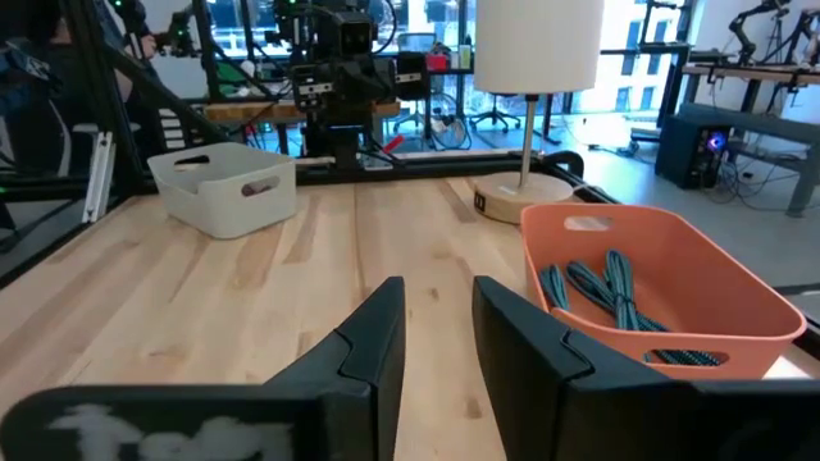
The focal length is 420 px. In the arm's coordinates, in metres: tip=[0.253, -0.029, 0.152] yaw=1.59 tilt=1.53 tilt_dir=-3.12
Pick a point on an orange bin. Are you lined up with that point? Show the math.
Orange bin: pixel (727, 318)
Where the gripper would land if it went straight down: below the picture
Error right in the picture ≈ 0.216 m
Error up in the picture ≈ 0.159 m
Picture right, in the arm's axes = (cos(yaw), sin(yaw)) = (cos(1.59), sin(1.59)) = (-0.019, 1.000)
Picture up, in the arm's axes = (-sin(yaw), cos(yaw)) = (-1.000, -0.019)
Move = error right · picture right + error up · picture up = 0.216 · (-0.019, 1.000) + 0.159 · (-1.000, -0.019) = (-0.163, 0.213) m
Goal = tip + move = (0.253, -0.029) + (-0.163, 0.213) = (0.090, 0.184) m
Length of the move = √((-0.163)² + 0.213²) = 0.268 m
Lined up (within 0.02 m)? 0.268 ≥ 0.02, so no
